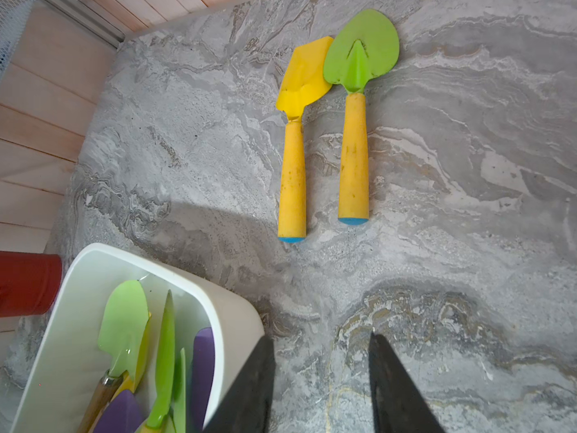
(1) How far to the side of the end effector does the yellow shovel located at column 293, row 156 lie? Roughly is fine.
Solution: left: 30 millimeters
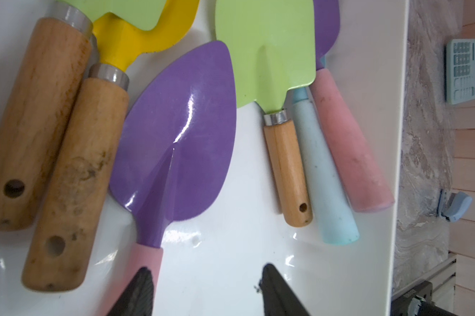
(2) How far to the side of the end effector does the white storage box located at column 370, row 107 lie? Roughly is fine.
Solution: right: 123 millimeters
